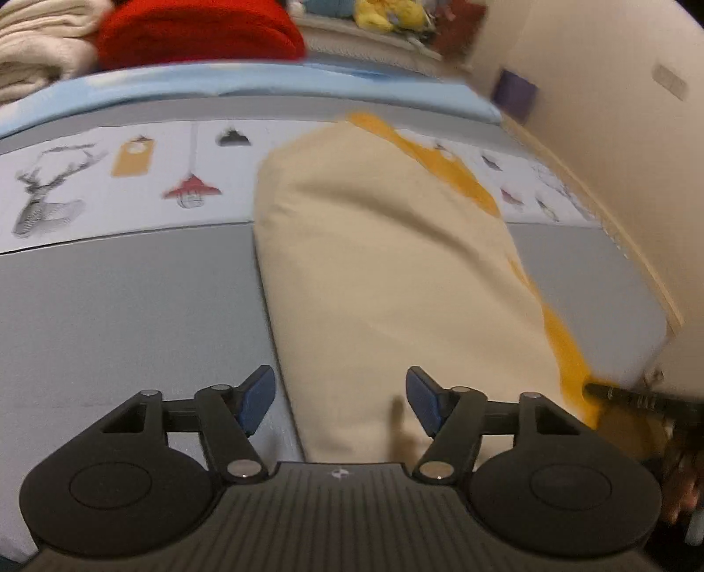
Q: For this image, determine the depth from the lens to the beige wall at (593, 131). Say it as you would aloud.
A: thirty-eight inches
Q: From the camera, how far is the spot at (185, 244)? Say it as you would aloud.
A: eleven inches
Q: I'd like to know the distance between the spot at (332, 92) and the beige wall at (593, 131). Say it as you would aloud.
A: forty-six inches
